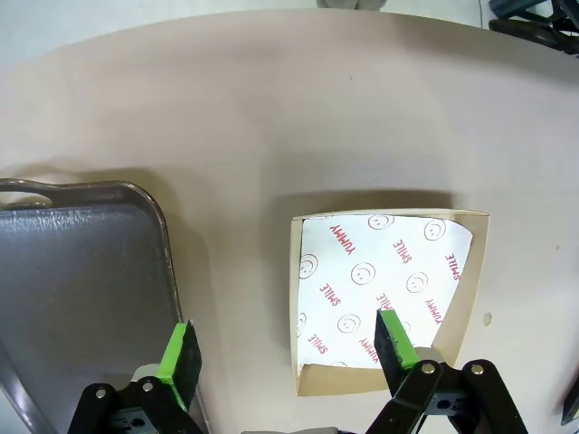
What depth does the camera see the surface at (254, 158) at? Roughly 20.4 cm.
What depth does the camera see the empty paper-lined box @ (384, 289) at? Roughly 23.1 cm.
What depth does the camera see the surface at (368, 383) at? Roughly 23.5 cm.
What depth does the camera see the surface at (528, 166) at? Roughly 20.7 cm.
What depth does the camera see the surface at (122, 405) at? Roughly 7.7 cm.
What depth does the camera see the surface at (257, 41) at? Roughly 18.3 cm.
